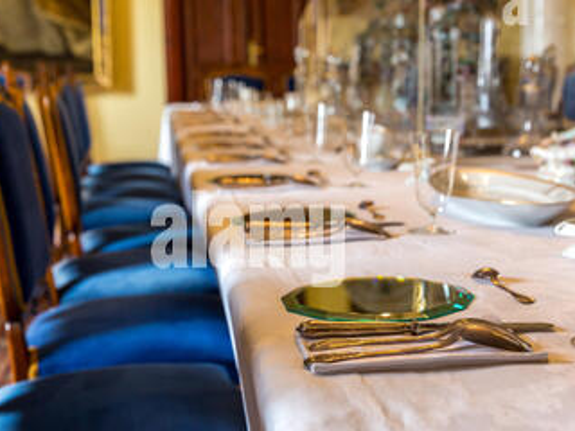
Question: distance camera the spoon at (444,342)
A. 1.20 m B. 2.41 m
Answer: A

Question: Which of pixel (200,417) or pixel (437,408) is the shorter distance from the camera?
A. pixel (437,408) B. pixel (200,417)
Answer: A

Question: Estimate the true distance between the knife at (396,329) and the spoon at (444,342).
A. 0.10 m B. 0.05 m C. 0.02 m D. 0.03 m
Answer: B

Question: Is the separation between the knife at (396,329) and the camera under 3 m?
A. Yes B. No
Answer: A

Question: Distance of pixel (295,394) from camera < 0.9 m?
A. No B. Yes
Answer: A

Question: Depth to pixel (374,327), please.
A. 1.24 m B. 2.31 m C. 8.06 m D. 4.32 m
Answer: A

